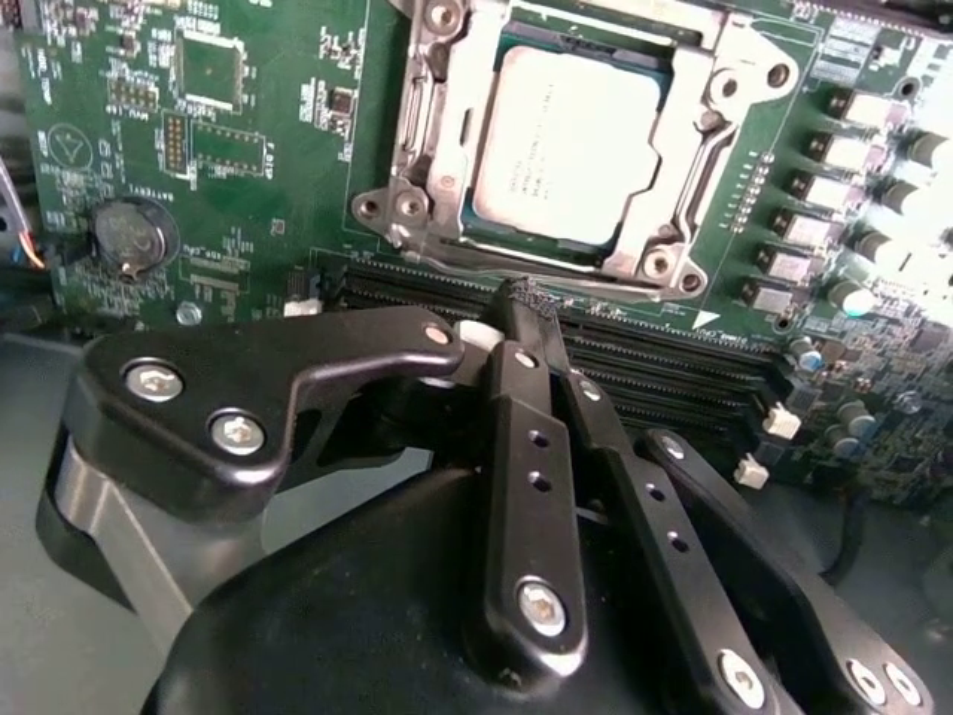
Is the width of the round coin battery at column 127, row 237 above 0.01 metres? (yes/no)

yes

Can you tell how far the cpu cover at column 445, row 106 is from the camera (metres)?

approximately 0.145 metres

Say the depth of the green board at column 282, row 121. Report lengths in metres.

approximately 0.156 metres

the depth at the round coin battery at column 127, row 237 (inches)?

approximately 6.6 inches

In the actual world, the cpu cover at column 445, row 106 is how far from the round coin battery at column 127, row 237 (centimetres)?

approximately 9.9 centimetres

